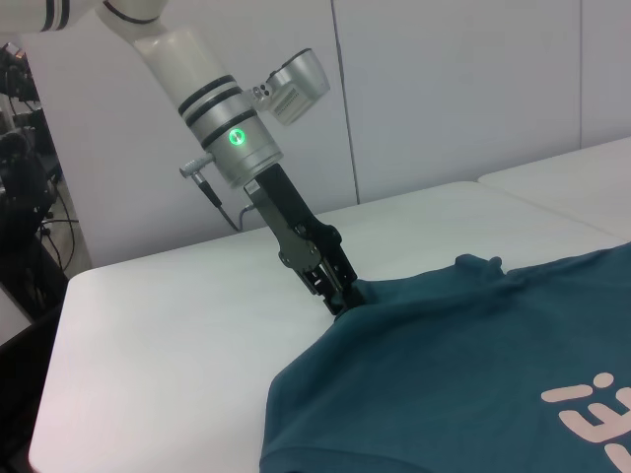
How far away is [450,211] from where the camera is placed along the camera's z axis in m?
0.81

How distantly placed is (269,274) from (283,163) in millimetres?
227

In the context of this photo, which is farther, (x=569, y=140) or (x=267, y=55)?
(x=569, y=140)

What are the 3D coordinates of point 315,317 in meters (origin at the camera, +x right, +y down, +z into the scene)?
(-0.006, 0.077, 0.586)

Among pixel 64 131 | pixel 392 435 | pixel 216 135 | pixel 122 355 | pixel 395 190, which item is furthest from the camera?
pixel 395 190

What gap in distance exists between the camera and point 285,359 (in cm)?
52.5

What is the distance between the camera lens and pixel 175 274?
74.5cm

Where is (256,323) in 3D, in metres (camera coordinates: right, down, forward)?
(-0.064, 0.084, 0.593)

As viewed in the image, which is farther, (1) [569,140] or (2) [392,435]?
(1) [569,140]

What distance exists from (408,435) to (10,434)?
516mm

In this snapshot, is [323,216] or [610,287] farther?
[323,216]

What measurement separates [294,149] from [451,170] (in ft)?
0.83

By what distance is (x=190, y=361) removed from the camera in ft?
1.79

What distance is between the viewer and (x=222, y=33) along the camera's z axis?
783 mm

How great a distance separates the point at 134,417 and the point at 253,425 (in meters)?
0.10

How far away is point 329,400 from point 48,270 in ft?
4.39

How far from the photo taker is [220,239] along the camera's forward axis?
843mm

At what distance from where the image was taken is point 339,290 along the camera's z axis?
540 mm

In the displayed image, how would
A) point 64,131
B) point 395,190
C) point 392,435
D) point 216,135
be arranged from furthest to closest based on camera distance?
point 395,190, point 64,131, point 216,135, point 392,435

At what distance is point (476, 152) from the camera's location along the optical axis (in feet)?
3.06

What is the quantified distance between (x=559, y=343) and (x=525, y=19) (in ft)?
1.87

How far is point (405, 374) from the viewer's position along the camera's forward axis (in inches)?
18.42

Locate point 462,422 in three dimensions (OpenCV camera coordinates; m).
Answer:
(0.096, 0.125, 0.410)
